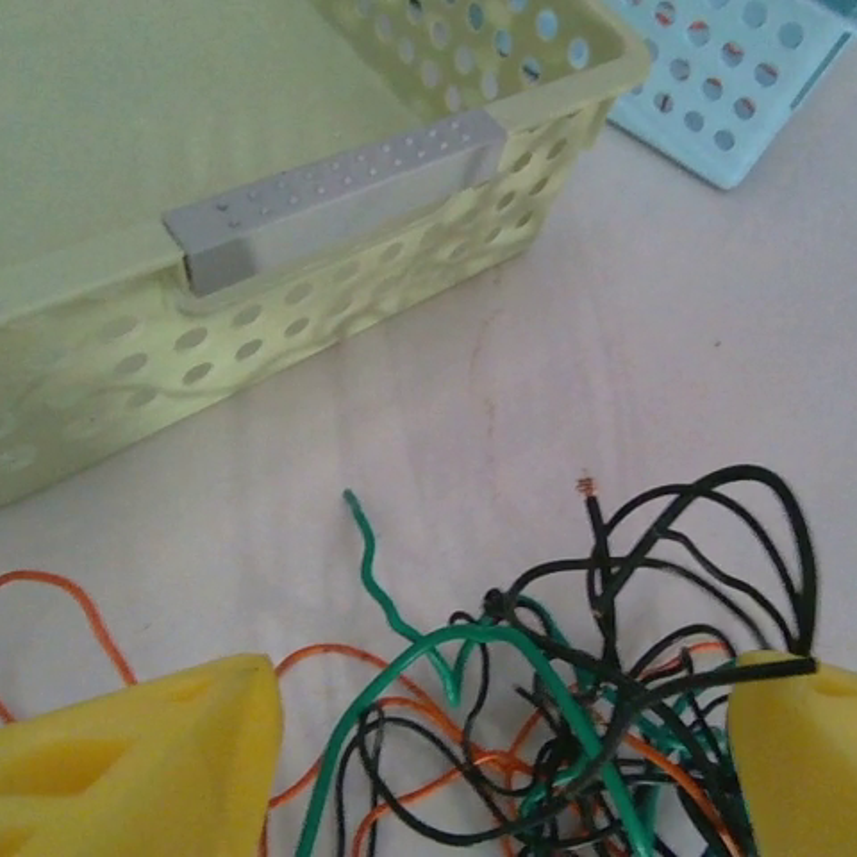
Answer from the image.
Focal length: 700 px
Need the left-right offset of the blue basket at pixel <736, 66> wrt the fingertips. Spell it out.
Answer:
right: nine centimetres
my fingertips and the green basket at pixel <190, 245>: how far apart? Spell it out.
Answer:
nine centimetres
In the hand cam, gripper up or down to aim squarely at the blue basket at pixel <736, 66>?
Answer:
up
